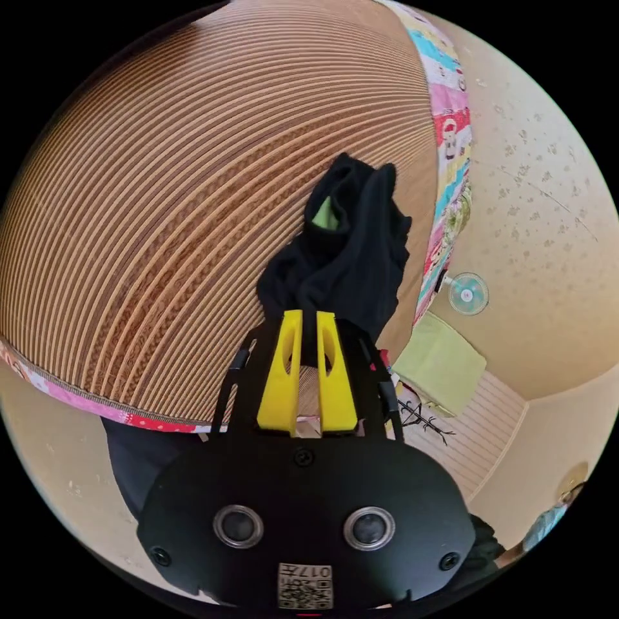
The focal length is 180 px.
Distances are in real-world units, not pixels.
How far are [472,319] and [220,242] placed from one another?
94.76 inches

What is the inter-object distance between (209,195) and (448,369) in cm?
266.6

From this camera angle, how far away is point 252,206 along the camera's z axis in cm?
15.6

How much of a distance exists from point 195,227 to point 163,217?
0.101 ft

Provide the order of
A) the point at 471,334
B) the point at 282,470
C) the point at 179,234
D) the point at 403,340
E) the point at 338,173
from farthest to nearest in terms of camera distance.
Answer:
the point at 471,334, the point at 403,340, the point at 338,173, the point at 179,234, the point at 282,470

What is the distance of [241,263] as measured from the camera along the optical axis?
0.18 metres

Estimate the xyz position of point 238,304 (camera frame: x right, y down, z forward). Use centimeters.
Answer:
(-8.6, -1.4, 20.1)

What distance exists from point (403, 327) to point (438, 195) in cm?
77.3

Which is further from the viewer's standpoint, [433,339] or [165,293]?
[433,339]

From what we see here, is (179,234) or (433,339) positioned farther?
(433,339)

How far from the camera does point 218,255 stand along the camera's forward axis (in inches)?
6.27

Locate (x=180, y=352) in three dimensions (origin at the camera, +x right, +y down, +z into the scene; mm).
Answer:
(-149, 41, 171)

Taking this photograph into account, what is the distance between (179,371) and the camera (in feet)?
0.59

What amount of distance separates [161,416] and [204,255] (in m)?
0.23

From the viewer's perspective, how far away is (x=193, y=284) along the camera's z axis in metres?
0.15

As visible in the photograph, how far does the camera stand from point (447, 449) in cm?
167.5

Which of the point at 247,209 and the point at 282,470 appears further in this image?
the point at 247,209

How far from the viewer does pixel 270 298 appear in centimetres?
20.7

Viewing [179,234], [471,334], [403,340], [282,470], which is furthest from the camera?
[471,334]

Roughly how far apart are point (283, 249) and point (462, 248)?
1.69 m

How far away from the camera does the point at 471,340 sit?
6.025 ft

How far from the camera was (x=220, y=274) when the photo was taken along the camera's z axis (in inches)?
6.69

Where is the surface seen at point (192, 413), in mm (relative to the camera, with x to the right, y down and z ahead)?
(-181, 147, 217)
